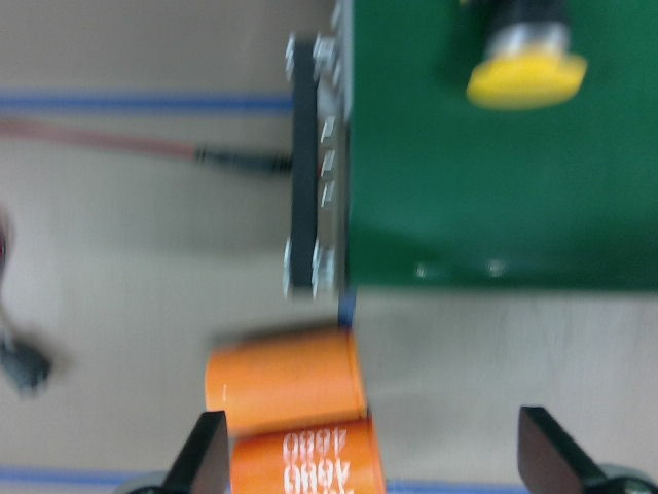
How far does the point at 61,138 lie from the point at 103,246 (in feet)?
0.215

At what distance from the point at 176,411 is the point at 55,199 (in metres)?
0.146

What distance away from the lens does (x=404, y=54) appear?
0.189 meters

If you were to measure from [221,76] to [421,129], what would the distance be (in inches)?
5.11

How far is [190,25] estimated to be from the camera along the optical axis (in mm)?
261

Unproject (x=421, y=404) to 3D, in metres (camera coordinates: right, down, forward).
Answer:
(0.055, 0.095, 0.292)

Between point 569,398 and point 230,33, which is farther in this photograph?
point 569,398

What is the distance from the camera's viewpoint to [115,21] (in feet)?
0.858

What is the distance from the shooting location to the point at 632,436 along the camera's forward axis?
291 mm

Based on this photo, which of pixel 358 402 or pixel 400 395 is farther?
pixel 400 395

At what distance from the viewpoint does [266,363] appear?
0.257 m

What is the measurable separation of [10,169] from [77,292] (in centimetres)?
8.0

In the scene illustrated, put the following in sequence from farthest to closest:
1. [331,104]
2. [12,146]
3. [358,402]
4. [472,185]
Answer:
[12,146], [358,402], [331,104], [472,185]

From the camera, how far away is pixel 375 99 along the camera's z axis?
191 mm

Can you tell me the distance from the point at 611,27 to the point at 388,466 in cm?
26.1

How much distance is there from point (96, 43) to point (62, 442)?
9.51 inches

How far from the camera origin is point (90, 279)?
28.4 centimetres

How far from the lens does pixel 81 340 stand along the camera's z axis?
0.950 ft

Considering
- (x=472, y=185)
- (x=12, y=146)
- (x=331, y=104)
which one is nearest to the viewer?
(x=472, y=185)

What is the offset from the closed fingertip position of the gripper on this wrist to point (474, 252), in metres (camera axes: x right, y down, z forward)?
(0.047, -0.056, 0.039)

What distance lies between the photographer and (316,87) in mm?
220

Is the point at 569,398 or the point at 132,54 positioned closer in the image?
the point at 132,54

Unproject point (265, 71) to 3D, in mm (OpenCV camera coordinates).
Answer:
(-36, -98, 264)

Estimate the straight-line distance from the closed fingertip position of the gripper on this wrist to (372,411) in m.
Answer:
0.142

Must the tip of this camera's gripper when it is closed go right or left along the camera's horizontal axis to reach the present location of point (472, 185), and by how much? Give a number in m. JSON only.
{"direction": "right", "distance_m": 0.045}

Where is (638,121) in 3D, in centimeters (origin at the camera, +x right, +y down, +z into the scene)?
(12.2, -5.0, 18.9)

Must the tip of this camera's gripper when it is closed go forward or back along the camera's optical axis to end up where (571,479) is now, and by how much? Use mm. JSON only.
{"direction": "back", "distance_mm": 49}
